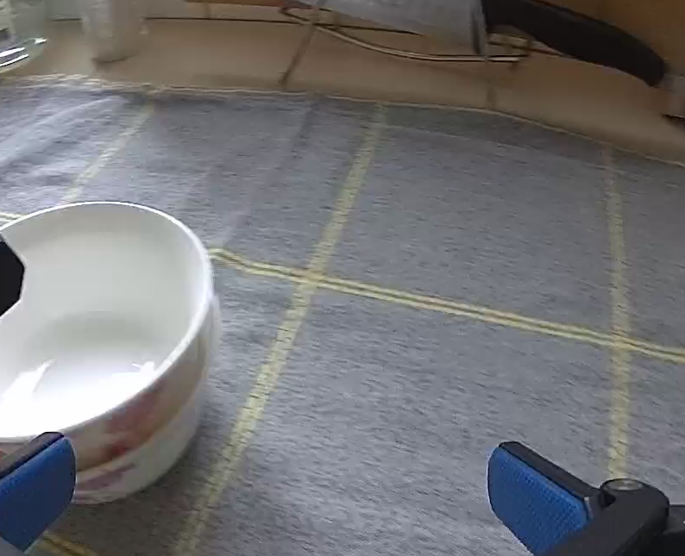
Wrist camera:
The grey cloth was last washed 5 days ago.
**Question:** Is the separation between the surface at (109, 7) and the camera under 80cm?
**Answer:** yep

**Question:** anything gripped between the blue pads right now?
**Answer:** No, jaws open and empty

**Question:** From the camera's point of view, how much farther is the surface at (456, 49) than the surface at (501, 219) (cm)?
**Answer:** ~7.4cm

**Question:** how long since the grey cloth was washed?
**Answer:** 5 days

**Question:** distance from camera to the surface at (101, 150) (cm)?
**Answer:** ~36.6cm

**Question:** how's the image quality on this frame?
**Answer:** It's a bit soft and grainy, but the main objects are still clear.

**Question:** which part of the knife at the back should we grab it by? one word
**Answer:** Handle

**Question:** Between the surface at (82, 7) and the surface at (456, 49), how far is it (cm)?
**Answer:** ~27.9cm

